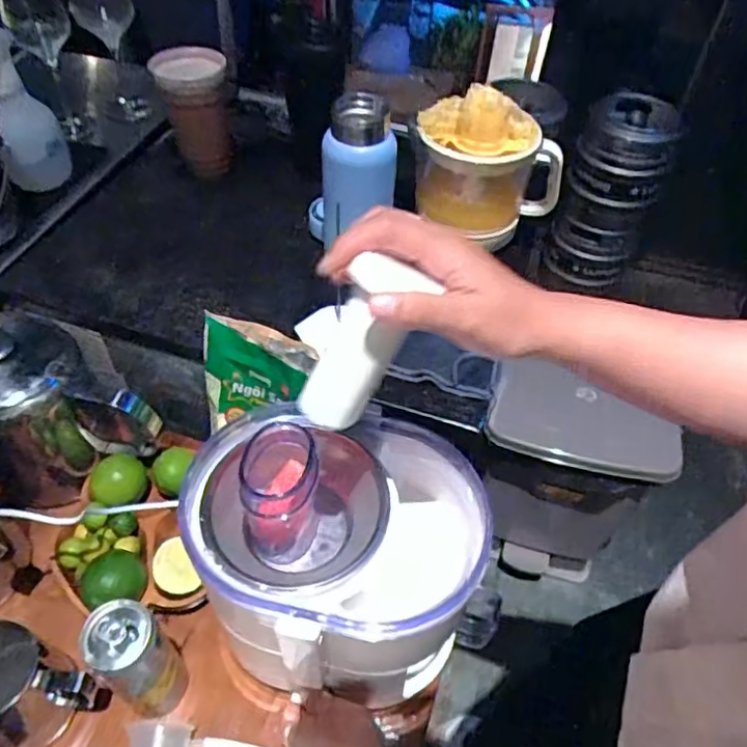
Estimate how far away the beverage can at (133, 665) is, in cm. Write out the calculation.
Edge pixels: (89, 615), (182, 699)
Actual size ≈ 10.7 cm
Apparent size = √((182 − 89)² + (699 − 615)²) = 125 px
Focal length ≈ 620 px
Depth = focal length × actual size / apparent size = 620 × 10.7 / 125 = 53.1 cm
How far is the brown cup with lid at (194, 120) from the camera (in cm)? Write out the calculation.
Edge pixels: (173, 47), (222, 175)
Actual size ≈ 18.3 cm
Apparent size = √((222 − 173)² + (175 − 47)²) = 137 px
Depth = focal length × actual size / apparent size = 620 × 18.3 / 137 = 82.8 cm
